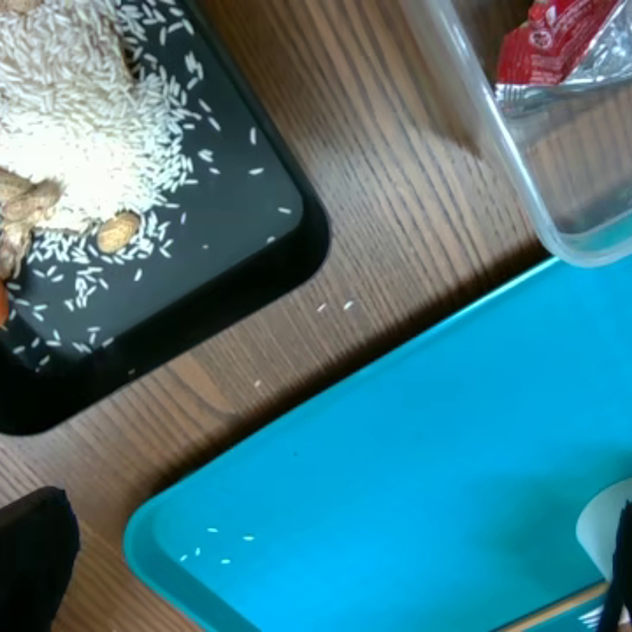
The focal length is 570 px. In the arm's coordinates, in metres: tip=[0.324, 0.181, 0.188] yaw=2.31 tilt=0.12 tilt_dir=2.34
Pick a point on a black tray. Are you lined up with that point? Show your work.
Black tray: pixel (250, 248)
Where the gripper would land: (295, 209)
Offset right in the image: about -0.022 m
Offset up in the image: about -0.019 m
Image right, in the arm's axes = (cos(yaw), sin(yaw)) = (cos(2.31), sin(2.31)) = (-0.674, 0.739)
Image up, in the arm's axes = (-sin(yaw), cos(yaw)) = (-0.739, -0.674)
Move = offset right * image right + offset up * image up = -0.022 * (-0.674, 0.739) + (-0.019) * (-0.739, -0.674) = (0.029, -0.003) m
New position = tip + move = (0.324, 0.181) + (0.029, -0.003) = (0.353, 0.178) m
Distance to move = sqrt(0.029^2 + (-0.003)^2) = 0.029 m
Lined up (within 0.02 m)? 0.029 >= 0.02, so no
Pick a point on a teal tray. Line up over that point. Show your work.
Teal tray: pixel (378, 518)
Where the gripper would land: (295, 209)
Offset right in the image: about 0.047 m
Offset up in the image: about -0.204 m
Image right, in the arm's axes = (cos(yaw), sin(yaw)) = (cos(2.31), sin(2.31)) = (-0.674, 0.739)
Image up, in the arm's axes = (-sin(yaw), cos(yaw)) = (-0.739, -0.674)
Move = offset right * image right + offset up * image up = 0.047 * (-0.674, 0.739) + (-0.204) * (-0.739, -0.674) = (0.119, 0.172) m
New position = tip + move = (0.324, 0.181) + (0.119, 0.172) = (0.443, 0.353) m
Distance to move = sqrt(0.119^2 + 0.172^2) = 0.209 m
Already lined up (within 0.02 m)? 0.209 >= 0.02, so no
